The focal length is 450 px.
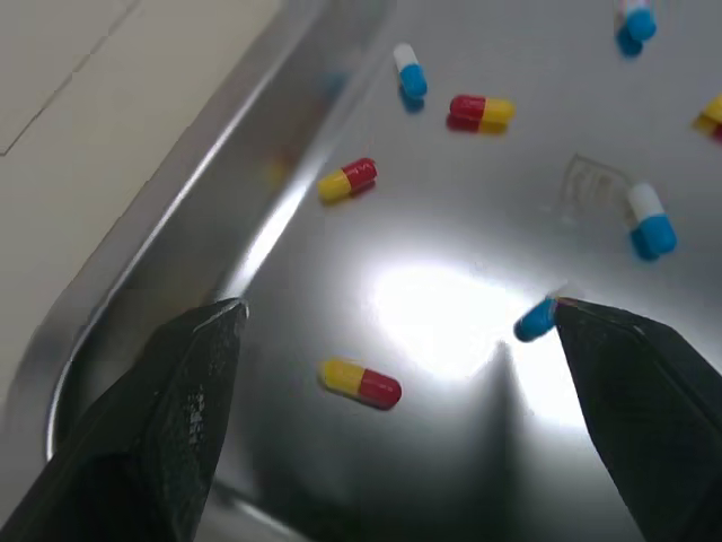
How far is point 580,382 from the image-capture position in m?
0.09

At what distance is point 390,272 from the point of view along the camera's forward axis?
0.12 meters

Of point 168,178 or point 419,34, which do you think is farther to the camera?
point 419,34

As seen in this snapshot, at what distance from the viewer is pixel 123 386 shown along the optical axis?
6.2cm

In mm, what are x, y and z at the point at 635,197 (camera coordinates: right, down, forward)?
(81, -23, 131)

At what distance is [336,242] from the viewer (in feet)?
0.42

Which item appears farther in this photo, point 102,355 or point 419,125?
point 419,125

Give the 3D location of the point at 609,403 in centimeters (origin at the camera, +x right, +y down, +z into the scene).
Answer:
(4.4, 2.3, 7.8)

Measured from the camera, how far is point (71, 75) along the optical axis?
0.17 metres

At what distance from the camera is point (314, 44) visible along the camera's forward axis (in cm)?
13.1

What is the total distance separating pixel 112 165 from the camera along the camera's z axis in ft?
0.50

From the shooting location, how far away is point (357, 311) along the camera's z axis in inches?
4.71

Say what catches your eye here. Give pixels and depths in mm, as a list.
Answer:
- glossy red-yellow capsule (362, 383): 108 mm

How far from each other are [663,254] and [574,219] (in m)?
0.03

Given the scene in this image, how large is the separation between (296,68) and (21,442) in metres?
0.11

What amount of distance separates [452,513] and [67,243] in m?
0.14

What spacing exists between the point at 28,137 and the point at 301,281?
129 mm
